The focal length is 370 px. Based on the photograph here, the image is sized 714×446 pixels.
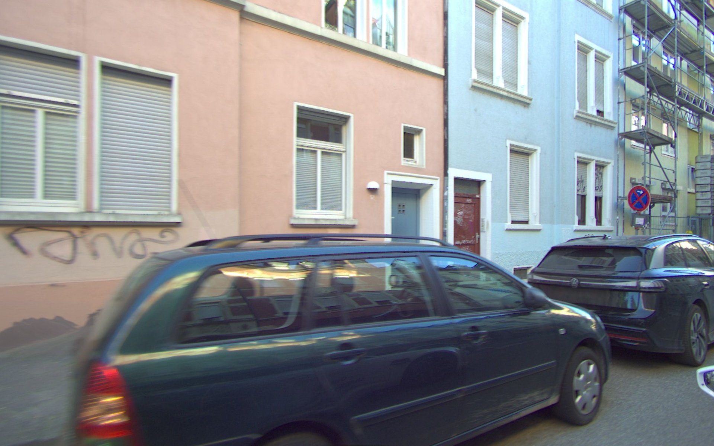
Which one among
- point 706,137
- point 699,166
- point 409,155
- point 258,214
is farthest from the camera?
point 706,137

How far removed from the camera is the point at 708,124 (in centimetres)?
1834

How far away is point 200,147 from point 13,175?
217 cm

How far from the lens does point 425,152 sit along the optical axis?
7989 mm

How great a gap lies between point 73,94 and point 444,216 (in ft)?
22.5

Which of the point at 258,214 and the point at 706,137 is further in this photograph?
the point at 706,137

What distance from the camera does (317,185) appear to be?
6828 millimetres

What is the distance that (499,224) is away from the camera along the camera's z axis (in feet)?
31.0

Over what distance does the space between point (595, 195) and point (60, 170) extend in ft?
46.4

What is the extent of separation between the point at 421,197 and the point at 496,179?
2.38 meters

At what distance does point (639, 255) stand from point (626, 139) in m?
11.6

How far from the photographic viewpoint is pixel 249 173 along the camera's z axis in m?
5.97

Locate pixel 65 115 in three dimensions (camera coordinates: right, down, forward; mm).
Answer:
(-3823, -1378, 4755)

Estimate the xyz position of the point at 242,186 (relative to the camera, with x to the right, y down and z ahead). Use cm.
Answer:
(-189, -61, 590)

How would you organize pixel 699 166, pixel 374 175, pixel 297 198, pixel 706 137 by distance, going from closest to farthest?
pixel 297 198, pixel 374 175, pixel 699 166, pixel 706 137

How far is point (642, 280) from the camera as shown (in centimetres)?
415

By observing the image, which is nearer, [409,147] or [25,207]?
[25,207]

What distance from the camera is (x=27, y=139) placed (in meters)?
4.56

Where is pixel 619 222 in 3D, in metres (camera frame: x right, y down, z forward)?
(9.28, -0.10, 13.06)

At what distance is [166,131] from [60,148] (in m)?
1.28

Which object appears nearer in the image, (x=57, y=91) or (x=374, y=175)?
(x=57, y=91)

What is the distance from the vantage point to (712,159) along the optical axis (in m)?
14.6

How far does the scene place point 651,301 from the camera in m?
4.15
